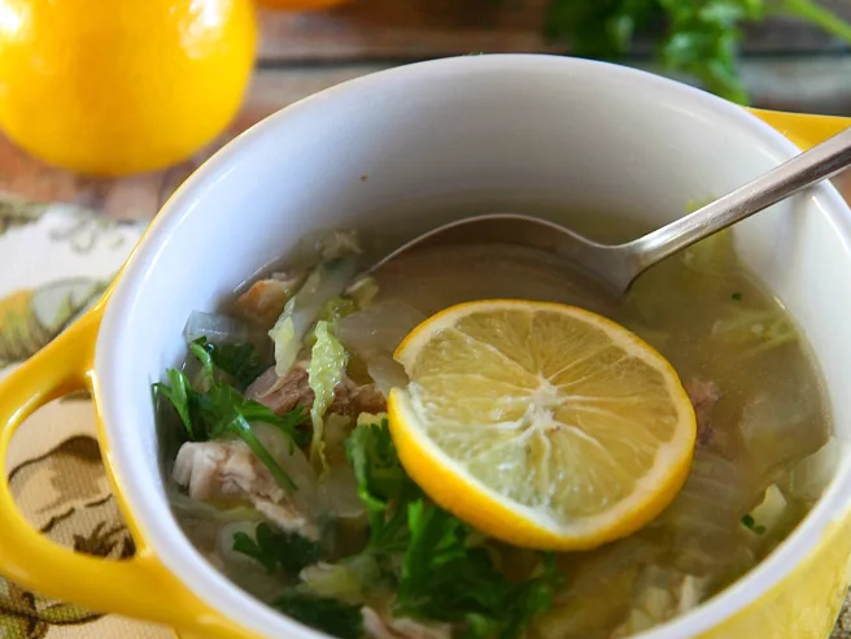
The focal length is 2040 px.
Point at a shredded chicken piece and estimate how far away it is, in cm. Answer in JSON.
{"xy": [235, 481], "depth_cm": 35.2}
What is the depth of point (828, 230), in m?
0.351
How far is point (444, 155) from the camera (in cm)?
39.6
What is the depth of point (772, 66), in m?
0.495
